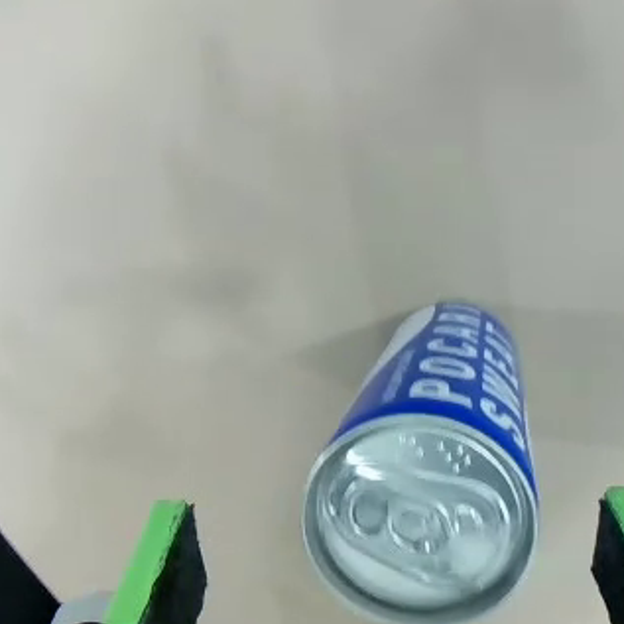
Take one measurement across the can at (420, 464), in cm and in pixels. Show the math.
Physical size ≈ 4.7 cm
Edges: (315, 464), (532, 464)
Size in the image = 532 − 315 = 217 px
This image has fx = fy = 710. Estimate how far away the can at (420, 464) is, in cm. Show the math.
Distance from the camera = focal length × physical size ÷ size in the image = 710 × 4.7 ÷ 217 = 15.4 cm
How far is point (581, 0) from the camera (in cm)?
24.0
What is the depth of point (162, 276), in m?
0.282
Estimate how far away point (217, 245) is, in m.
0.276
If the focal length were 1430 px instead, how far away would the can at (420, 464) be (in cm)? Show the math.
Distance from the camera = focal length × physical size ÷ size in the image = 1430 × 4.7 ÷ 217 = 31.0 cm
